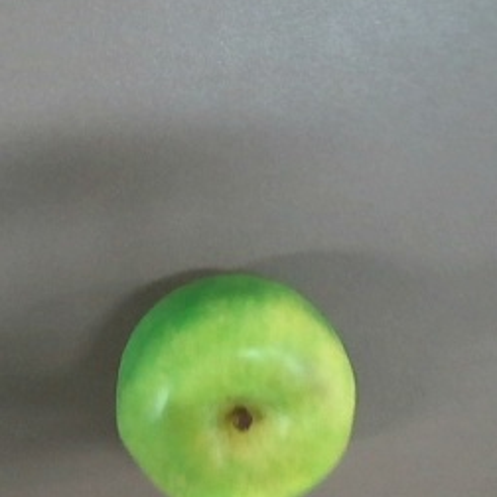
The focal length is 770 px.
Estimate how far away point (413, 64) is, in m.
0.28
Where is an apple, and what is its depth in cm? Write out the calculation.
Location: (237, 393)
Edges: (156, 304), (313, 488)
Apparent span = √((313 - 156)² + (488 - 304)²) = 242 px
True span ≈ 8.1 cm
Distance from the camera = focal length · true span / apparent span = 770 · 8.1 / 242 = 25.8 cm
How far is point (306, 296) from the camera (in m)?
0.30
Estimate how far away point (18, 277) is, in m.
0.30
